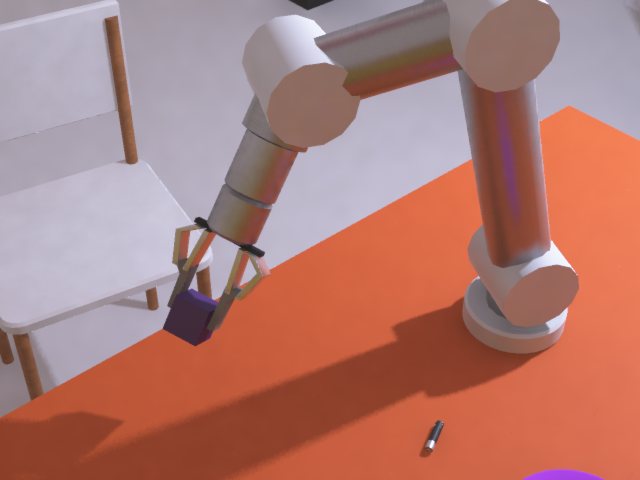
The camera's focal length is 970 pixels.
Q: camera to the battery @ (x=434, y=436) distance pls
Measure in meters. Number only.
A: 1.16
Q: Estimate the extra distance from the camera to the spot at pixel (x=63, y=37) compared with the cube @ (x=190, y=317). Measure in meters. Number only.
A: 0.83
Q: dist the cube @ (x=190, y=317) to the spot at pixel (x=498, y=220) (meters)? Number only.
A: 0.39
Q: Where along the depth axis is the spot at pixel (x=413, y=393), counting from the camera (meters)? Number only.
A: 1.23
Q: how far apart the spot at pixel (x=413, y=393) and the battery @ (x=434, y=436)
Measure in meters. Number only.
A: 0.08
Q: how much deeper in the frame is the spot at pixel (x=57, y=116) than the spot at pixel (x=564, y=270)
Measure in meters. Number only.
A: 0.84
